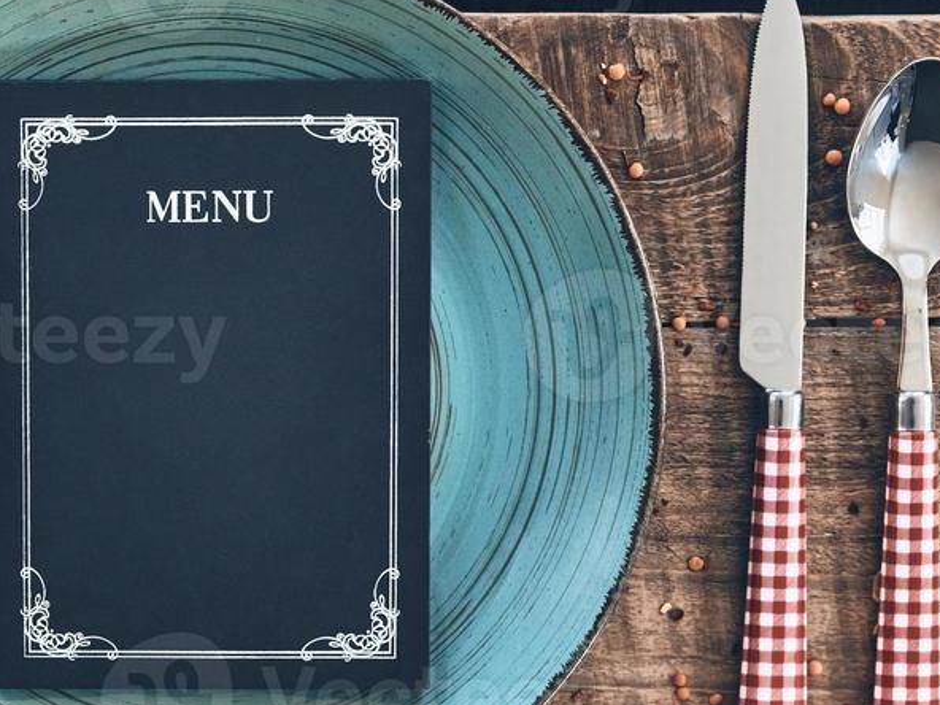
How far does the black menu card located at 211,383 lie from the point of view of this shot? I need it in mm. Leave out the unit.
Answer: 476
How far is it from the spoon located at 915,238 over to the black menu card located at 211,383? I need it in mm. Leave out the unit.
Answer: 215
